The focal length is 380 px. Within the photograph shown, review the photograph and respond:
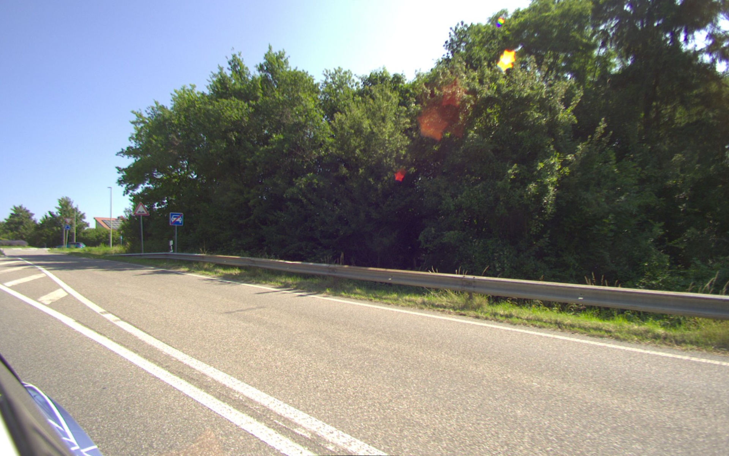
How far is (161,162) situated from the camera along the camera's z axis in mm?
27734

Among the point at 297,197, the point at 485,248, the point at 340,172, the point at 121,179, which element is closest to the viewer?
the point at 485,248

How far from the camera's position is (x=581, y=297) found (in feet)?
20.5

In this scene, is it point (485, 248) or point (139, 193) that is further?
point (139, 193)

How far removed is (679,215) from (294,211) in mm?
15243

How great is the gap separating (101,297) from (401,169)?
10.6 meters

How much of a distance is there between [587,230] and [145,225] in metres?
35.2

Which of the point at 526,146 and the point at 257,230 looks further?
the point at 257,230

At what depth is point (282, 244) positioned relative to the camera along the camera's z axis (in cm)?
1839

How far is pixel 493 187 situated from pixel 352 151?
6319 millimetres

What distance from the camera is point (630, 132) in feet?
47.0

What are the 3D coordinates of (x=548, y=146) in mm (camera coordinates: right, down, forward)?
(6330, -2601, 12614)

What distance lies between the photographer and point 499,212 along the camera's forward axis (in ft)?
39.6

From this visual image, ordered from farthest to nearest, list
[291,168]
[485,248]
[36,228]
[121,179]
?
[36,228], [121,179], [291,168], [485,248]

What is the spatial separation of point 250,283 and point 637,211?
1217 centimetres

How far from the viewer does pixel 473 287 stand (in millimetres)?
7488

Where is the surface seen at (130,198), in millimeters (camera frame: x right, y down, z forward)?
(-20080, -2419, 33295)

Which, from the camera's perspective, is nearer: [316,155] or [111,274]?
[111,274]

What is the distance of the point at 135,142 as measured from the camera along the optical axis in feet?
107

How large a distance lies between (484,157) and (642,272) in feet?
19.0

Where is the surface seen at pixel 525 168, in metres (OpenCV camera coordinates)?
(5.41, -1.83, 12.27)

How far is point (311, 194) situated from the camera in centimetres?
1750

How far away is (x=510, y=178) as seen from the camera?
13.0m
